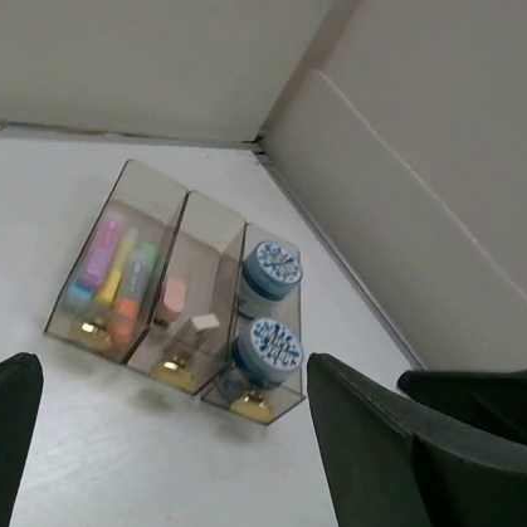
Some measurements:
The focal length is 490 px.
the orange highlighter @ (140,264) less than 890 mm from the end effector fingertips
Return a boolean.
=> true
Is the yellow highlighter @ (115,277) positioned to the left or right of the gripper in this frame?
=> left
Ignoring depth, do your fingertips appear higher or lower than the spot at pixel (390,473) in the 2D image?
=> higher
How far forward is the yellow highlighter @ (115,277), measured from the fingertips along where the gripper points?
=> roughly 254 mm
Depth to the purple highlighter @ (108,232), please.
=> roughly 523 mm
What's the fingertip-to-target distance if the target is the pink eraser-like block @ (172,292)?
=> roughly 348 mm
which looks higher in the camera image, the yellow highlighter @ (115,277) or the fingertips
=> the yellow highlighter @ (115,277)
